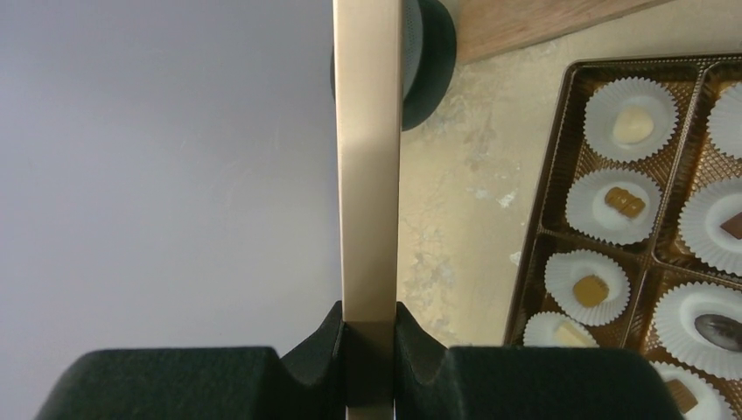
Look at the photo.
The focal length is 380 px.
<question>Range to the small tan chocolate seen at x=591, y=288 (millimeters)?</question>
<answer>Roughly 366mm.</answer>
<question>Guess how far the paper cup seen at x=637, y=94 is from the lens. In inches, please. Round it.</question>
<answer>It's about 13in away.</answer>
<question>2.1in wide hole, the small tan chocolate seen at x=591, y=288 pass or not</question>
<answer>yes</answer>
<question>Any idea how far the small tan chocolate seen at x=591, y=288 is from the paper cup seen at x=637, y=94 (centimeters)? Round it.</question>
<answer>My estimate is 18cm.</answer>
